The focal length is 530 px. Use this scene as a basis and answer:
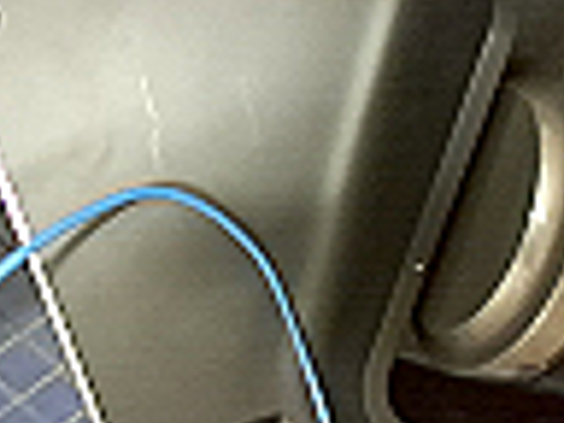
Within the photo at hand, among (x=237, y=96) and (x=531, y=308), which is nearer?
(x=531, y=308)

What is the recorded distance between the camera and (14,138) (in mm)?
212

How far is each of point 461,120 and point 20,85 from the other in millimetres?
163

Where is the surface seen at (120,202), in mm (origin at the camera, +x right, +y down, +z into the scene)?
(-57, -3, 198)

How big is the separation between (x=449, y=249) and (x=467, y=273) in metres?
0.018

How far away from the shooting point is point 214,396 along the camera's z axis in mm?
233

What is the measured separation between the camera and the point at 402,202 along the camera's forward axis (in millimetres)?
209

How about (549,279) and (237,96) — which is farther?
(237,96)

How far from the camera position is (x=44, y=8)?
210 millimetres

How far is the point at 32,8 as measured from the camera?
210 millimetres

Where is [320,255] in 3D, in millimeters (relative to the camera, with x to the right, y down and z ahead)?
(17, 19, 228)

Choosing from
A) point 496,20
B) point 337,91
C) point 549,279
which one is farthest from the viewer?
point 337,91

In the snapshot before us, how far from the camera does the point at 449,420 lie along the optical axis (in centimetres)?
23.9

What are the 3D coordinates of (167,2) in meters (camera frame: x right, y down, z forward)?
(-0.043, -0.080, 0.215)

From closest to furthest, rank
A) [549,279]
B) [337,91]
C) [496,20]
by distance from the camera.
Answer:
[549,279], [496,20], [337,91]

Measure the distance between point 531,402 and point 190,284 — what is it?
0.196 m

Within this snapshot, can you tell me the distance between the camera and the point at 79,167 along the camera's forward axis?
21.6 centimetres

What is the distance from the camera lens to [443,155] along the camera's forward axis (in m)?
0.194

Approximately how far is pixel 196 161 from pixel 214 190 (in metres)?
0.014

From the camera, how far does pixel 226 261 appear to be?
0.226m

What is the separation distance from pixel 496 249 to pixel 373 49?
10.2 centimetres
